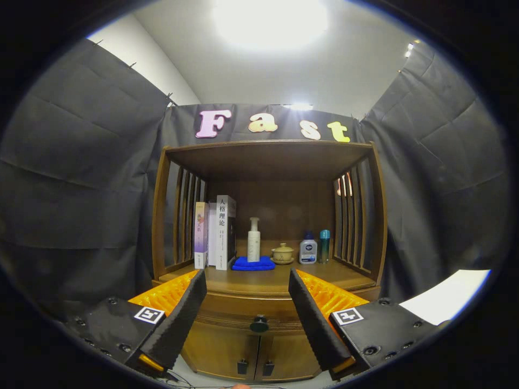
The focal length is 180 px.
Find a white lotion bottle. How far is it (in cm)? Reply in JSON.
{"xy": [254, 234], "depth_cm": 59.4}
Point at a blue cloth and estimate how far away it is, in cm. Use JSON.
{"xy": [242, 265], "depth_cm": 51.6}
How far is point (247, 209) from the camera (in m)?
0.718
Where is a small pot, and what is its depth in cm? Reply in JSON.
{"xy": [283, 258], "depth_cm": 57.5}
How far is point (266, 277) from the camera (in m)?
0.448
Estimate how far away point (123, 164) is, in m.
0.840
